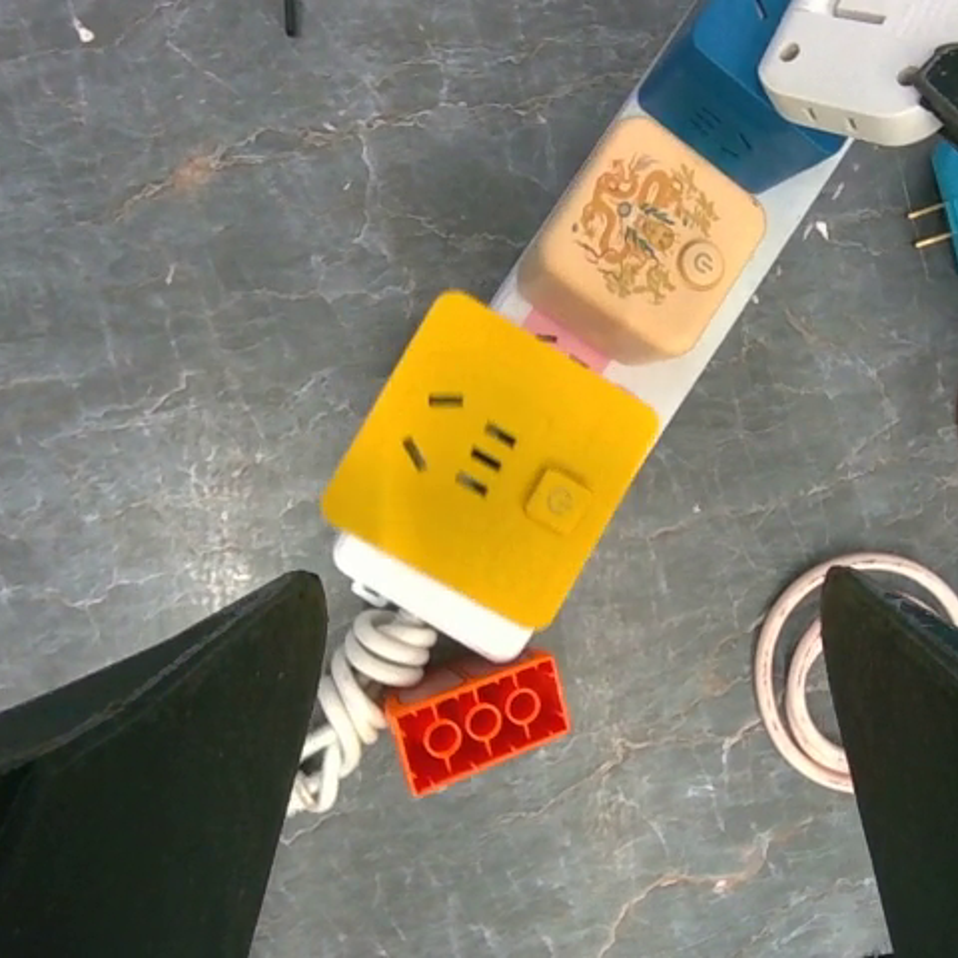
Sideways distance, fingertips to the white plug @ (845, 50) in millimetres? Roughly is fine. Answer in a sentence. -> Lining my fingers up with the white plug @ (845, 50) takes a sideways move of 77 millimetres right.
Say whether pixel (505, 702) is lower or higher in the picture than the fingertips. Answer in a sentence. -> Pixel (505, 702) is lower in the picture.
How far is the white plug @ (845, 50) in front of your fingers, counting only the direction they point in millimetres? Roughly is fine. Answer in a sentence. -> The forward distance from the fingertips along the tool axis to the white plug @ (845, 50) is 163 millimetres.
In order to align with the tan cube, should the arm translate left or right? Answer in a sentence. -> With the gripper as reference, the tan cube sits to the right.
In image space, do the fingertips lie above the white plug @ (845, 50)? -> No.
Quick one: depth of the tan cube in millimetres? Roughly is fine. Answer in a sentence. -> Measured from the camera, the tan cube is 255 millimetres away.
